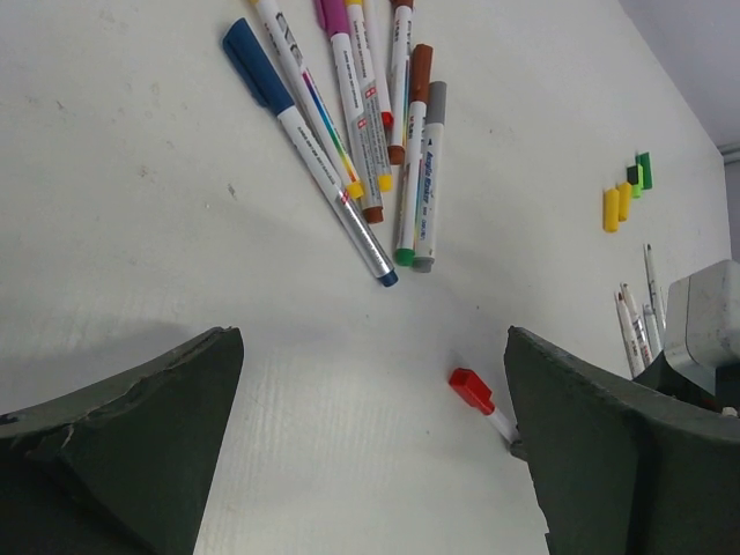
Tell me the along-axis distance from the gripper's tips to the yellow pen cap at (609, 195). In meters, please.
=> Approx. 0.261 m.
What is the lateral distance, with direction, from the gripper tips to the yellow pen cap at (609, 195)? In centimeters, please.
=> Right 22.6 cm.
